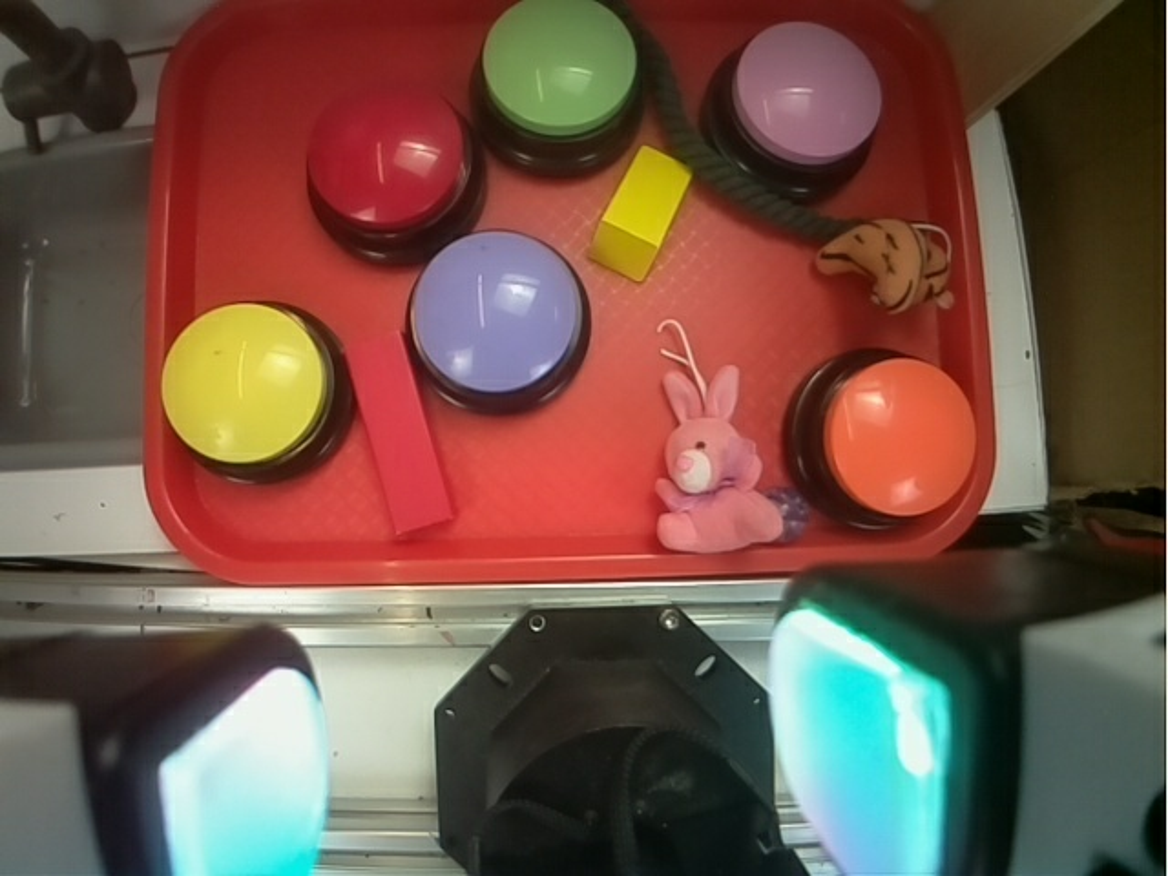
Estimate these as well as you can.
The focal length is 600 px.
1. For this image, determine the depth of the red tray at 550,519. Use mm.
289 mm
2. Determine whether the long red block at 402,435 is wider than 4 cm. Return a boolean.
false
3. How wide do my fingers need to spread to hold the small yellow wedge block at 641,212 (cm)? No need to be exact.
3 cm
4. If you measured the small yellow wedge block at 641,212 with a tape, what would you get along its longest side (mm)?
65 mm
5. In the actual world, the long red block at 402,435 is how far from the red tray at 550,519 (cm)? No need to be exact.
8 cm
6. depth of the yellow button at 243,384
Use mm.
259 mm
